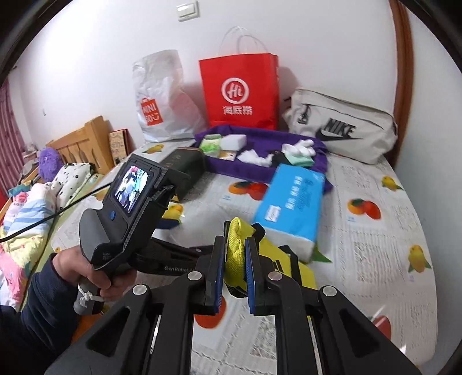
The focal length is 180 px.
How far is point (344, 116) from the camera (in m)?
0.392
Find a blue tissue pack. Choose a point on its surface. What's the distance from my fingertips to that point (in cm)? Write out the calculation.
Where the fingertips would meet: pixel (236, 245), depth: about 12.9 cm
Blue tissue pack: pixel (289, 208), depth: about 23.4 cm
Ahead = object depth - fingertip depth = 23.4 - 12.9 = 10.5 cm
Right of the fingertips: about 7.3 cm
Down from the fingertips: about -1.9 cm
Straight-line distance = sqrt(ahead^2 + right^2 + down^2) = sqrt(10.5^2 + 7.3^2 + (-1.9)^2) = 12.9 cm
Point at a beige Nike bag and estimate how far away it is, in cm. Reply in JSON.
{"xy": [358, 132], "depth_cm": 38.3}
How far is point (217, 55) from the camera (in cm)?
50.1
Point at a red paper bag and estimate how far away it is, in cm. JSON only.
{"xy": [241, 85], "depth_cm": 45.3}
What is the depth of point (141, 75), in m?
0.407
